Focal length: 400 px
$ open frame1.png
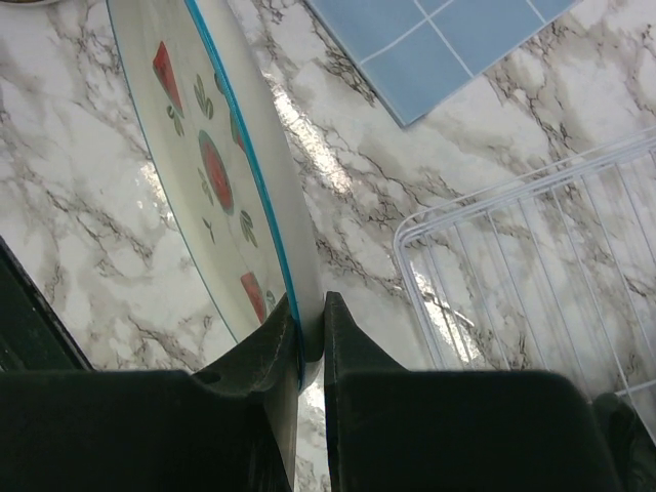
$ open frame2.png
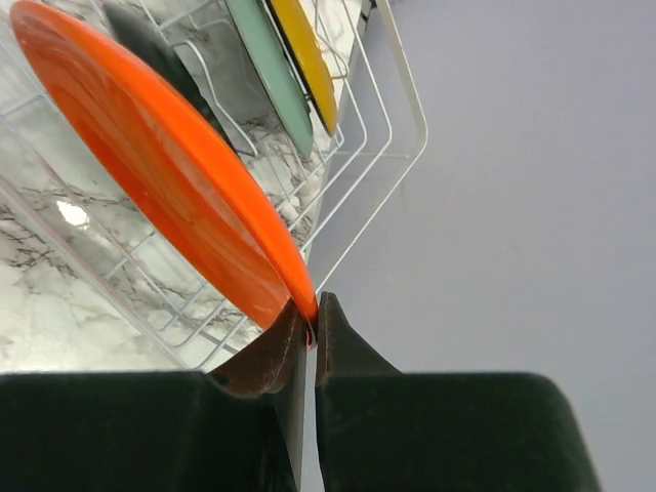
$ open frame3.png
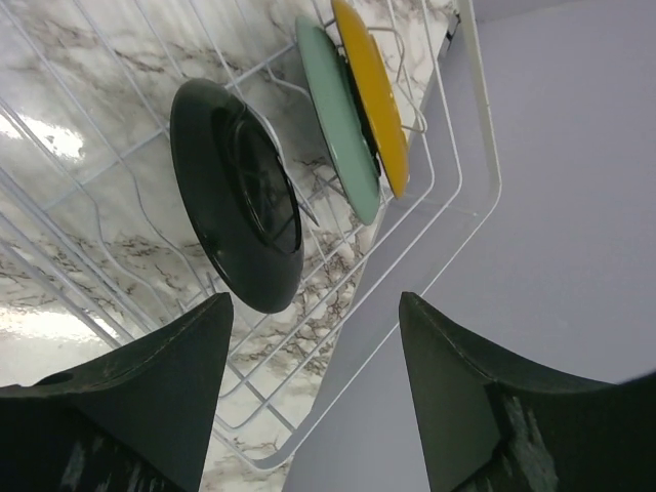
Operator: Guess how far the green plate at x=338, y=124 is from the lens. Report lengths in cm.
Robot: Approx. 22.9 centimetres
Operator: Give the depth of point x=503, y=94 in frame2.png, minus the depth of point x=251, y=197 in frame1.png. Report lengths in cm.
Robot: 23.0 centimetres
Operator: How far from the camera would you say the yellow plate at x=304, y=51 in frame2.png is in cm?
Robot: Approx. 26.5 centimetres
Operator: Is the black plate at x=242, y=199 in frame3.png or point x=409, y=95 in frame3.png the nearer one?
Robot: The black plate at x=242, y=199 in frame3.png
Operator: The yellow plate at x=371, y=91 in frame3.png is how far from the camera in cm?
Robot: Approx. 23.7 centimetres
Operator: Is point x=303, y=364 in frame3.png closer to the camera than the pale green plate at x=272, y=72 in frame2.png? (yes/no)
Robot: No
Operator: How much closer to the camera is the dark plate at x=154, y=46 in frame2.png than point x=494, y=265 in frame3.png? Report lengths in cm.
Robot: 12.5 centimetres
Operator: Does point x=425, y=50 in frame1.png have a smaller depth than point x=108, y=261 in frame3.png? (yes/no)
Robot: No
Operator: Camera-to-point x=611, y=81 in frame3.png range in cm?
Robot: Approx. 36.5 centimetres
